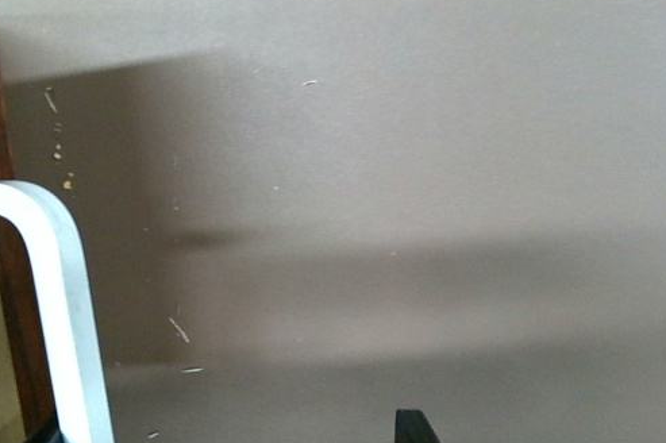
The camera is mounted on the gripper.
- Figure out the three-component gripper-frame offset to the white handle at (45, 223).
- 0.046 metres left, 0.065 metres up, 0.032 metres back
